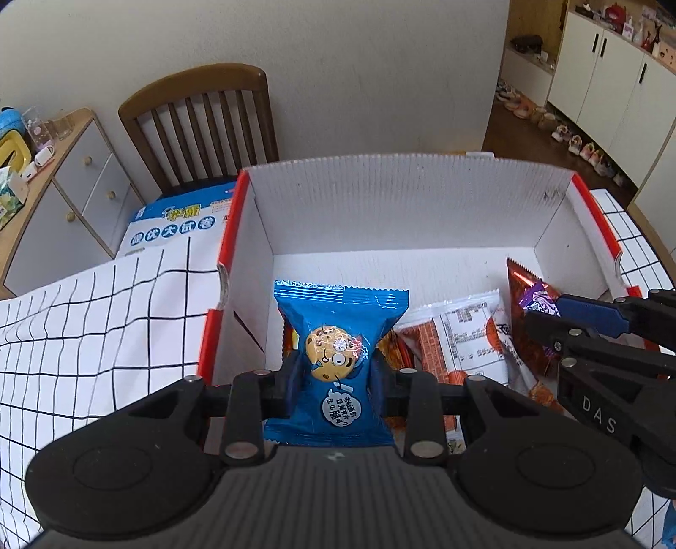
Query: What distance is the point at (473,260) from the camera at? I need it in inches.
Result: 11.3 inches
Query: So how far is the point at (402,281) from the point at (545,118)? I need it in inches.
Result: 93.0 inches
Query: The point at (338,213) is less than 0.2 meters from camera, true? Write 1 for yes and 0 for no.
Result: 0
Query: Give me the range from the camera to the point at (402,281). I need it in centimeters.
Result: 28.2 centimeters
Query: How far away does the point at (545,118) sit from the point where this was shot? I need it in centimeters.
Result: 169.2 centimeters
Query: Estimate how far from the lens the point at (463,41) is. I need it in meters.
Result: 0.706 meters
